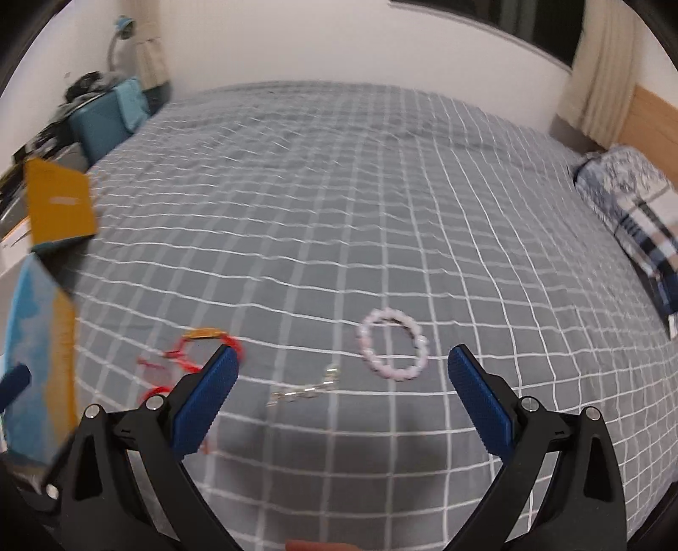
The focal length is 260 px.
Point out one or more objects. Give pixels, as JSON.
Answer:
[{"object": "small silver chain", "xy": [303, 388]}, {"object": "patterned pillow", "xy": [636, 212]}, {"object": "pale pink bead bracelet", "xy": [393, 349]}]

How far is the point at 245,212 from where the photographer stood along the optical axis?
14.19 inches

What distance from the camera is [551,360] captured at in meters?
0.221

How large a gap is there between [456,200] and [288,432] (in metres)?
0.445

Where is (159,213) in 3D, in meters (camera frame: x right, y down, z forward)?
(-0.318, -0.107, 0.353)

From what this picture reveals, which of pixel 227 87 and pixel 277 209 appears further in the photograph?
pixel 227 87

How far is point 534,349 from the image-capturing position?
9.13 inches

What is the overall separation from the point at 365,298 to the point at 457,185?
362 millimetres

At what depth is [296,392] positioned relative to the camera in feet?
0.651

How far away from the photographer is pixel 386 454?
17.0cm

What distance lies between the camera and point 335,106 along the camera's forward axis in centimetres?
69.0

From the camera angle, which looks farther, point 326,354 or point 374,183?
point 374,183

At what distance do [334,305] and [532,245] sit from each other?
14.07 inches

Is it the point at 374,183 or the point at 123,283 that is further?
the point at 374,183

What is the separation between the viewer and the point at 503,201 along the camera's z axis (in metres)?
0.460

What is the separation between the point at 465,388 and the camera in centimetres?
9.2

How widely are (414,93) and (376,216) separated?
0.697m

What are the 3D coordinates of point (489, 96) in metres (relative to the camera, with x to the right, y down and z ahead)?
(0.567, -0.711, 0.735)
